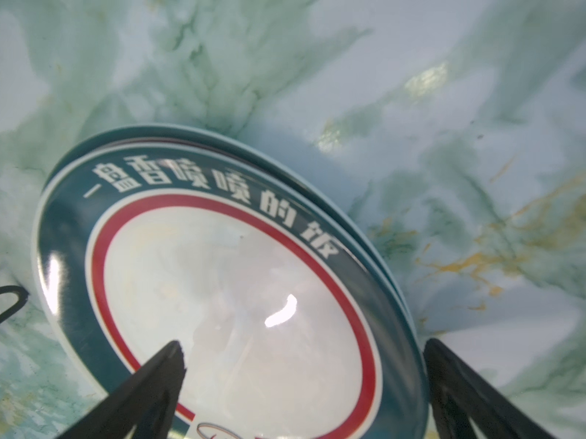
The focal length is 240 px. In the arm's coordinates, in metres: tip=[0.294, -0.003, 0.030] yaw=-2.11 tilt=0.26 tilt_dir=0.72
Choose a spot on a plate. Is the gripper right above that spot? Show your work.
Plate: at (181, 247)
Spot straight below the gripper: (304, 335)
Error right in the picture: about -0.053 m
Error up in the picture: about 0.031 m
Picture right, in the arm's axes = (cos(yaw), sin(yaw)) = (cos(-2.11), sin(-2.11)) = (-0.513, -0.858)
Picture up, in the arm's axes = (-sin(yaw), cos(yaw)) = (0.858, -0.513)
Move = error right * picture right + error up * picture up = -0.053 * (-0.513, -0.858) + 0.031 * (0.858, -0.513) = (0.054, 0.030) m
New position = tip + move = (0.294, -0.003) + (0.054, 0.030) = (0.348, 0.027) m
Length of the move = sqrt(0.054^2 + 0.030^2) = 0.062 m
Lined up (within 0.02 m)? 0.062 >= 0.02, so no
